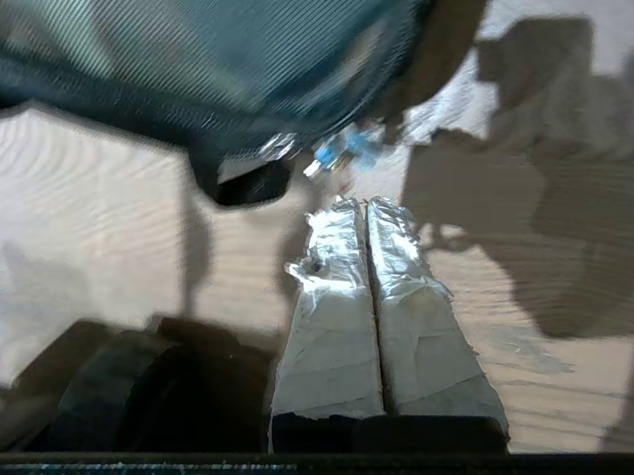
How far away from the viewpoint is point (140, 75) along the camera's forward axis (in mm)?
148

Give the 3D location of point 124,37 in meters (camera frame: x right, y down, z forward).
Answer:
(-0.064, -0.067, 0.143)

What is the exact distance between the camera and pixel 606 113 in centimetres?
25.9

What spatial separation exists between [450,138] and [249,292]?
0.214 meters

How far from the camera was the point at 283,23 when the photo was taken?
0.432 feet

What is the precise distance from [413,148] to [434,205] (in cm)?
4.5

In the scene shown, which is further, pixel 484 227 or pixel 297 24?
pixel 484 227

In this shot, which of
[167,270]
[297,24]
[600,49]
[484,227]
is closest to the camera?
[297,24]

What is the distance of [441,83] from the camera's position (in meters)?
0.277

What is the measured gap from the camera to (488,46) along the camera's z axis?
26.2 centimetres

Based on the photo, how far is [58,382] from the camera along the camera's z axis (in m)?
0.517

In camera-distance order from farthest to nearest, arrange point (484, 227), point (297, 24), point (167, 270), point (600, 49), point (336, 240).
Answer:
point (167, 270) → point (484, 227) → point (600, 49) → point (297, 24) → point (336, 240)

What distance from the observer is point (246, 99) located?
14.6 cm

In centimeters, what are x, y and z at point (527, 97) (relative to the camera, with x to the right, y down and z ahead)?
(13.4, -8.9, 26.7)

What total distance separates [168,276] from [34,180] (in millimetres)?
152

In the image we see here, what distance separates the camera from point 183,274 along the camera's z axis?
0.395 metres

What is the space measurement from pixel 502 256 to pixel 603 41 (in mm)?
150

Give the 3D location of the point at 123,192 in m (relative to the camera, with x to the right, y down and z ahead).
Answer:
(-0.170, -0.040, 0.377)

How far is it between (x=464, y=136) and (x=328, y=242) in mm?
223

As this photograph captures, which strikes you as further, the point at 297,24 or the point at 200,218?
the point at 200,218

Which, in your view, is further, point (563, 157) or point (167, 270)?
point (167, 270)

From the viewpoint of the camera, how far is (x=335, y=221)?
0.103m

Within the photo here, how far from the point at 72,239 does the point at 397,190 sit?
1.027 feet
